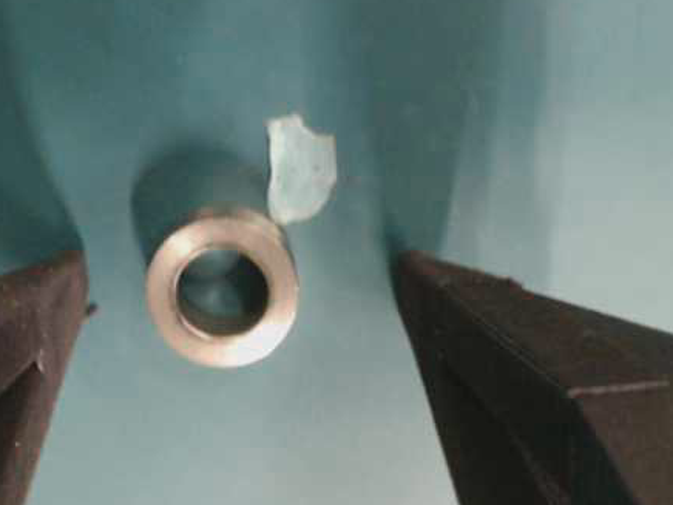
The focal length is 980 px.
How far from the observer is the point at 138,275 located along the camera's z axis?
169 millimetres

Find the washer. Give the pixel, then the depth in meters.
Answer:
[223, 346], 0.165 meters

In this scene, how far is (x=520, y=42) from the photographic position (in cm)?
16.3

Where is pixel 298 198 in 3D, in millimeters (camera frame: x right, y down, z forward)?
(-6, -9, 167)

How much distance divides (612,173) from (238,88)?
0.213 feet

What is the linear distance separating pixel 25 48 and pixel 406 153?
0.066 meters

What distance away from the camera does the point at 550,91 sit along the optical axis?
0.543ft

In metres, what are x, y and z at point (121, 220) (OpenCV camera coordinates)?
(-0.037, -0.006, 0.166)

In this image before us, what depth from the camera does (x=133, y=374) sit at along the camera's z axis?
0.174 metres

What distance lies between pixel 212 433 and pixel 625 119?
90mm

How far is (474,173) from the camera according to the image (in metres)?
0.168

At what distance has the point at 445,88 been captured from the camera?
0.164 meters

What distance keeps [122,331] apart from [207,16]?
2.23 inches

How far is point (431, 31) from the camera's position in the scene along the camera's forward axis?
0.161 m

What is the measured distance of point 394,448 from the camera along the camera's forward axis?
18.1cm
